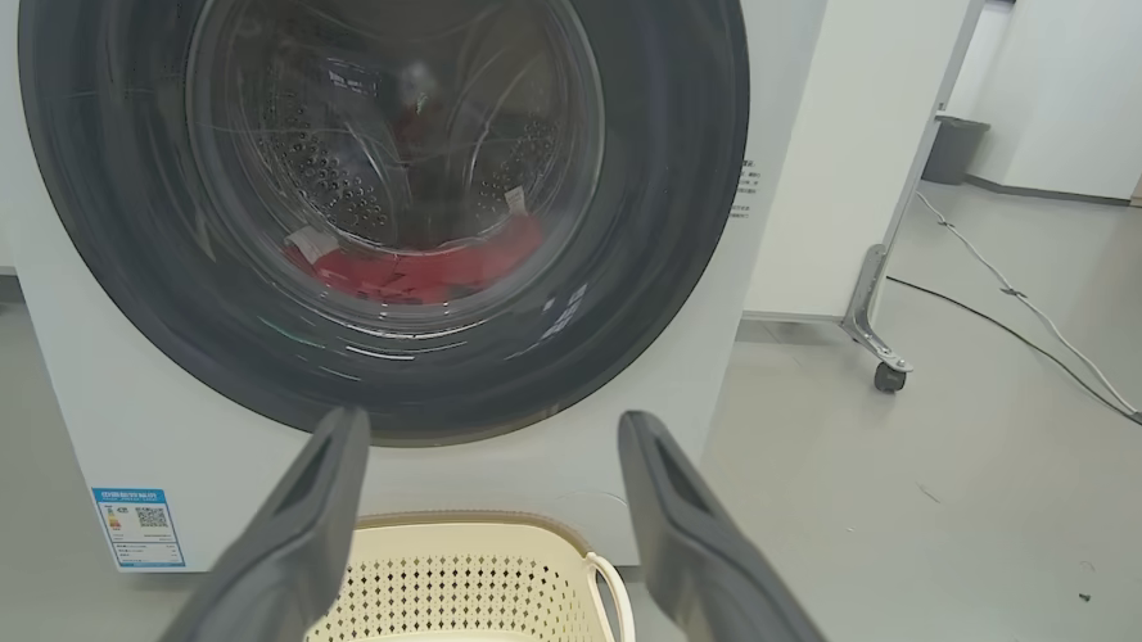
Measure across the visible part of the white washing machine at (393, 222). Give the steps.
Real size ≈ 55.3 cm
Endpoints: (8, 222), (763, 222)
Size in the image = 763 - 8 = 755 px
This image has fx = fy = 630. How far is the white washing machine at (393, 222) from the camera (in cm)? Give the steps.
Distance from the camera = focal length * real size / size in the image = 630 * 55.3 / 755 = 46.1 cm
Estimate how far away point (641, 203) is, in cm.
43.6
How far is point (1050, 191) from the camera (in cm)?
276.9
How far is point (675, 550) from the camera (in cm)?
7.8
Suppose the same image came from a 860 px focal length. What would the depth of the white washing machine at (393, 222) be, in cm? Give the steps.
Distance from the camera = focal length * real size / size in the image = 860 * 55.3 / 755 = 63.0 cm
